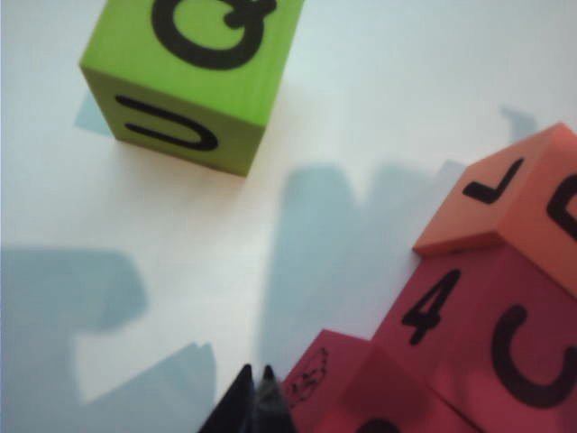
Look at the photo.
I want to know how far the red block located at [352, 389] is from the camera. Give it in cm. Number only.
10.5
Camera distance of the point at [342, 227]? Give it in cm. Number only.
16.8
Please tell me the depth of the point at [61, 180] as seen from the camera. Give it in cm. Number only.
14.6
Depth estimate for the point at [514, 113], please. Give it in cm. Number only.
20.1
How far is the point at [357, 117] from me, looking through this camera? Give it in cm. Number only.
18.0
